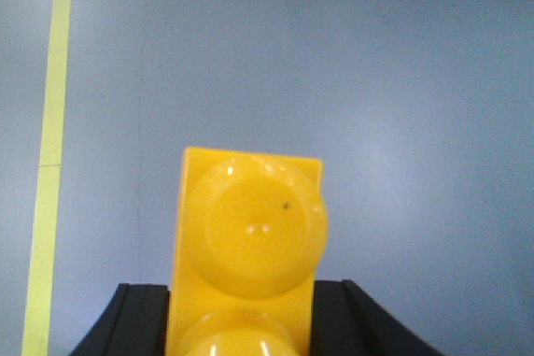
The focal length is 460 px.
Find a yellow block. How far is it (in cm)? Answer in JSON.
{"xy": [252, 229], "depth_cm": 9.4}
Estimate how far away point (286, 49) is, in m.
1.382
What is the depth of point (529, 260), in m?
1.145
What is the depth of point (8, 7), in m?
1.401
